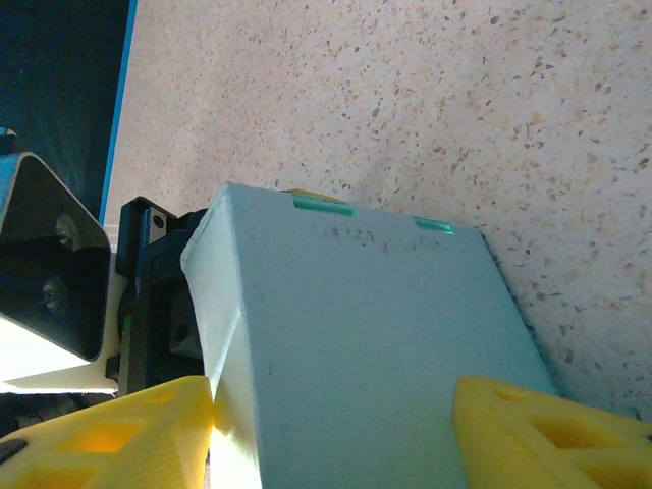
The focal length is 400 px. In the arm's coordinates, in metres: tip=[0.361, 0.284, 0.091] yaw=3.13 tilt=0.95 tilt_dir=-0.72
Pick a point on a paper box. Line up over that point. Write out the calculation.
Paper box: at (377, 357)
Where the gripper would land: (333, 396)
Error right in the image ≈ 0.006 m
Error up in the image ≈ 0.009 m
Image right, in the arm's axes = (cos(yaw), sin(yaw)) = (cos(3.13), sin(3.13)) = (-1.000, 0.012)
Image up, in the arm's axes = (-sin(yaw), cos(yaw)) = (-0.012, -1.000)
Move = error right × image right + error up × image up = 0.006 × (-1.000, 0.012) + 0.009 × (-0.012, -1.000) = (-0.006, -0.009) m
New position = tip + move = (0.361, 0.284) + (-0.006, -0.009) = (0.355, 0.275) m
Length of the move = √((-0.006)² + (-0.009)²) = 0.011 m
Lined up before the move (within 0.02 m)? 0.011 < 0.02, so yes
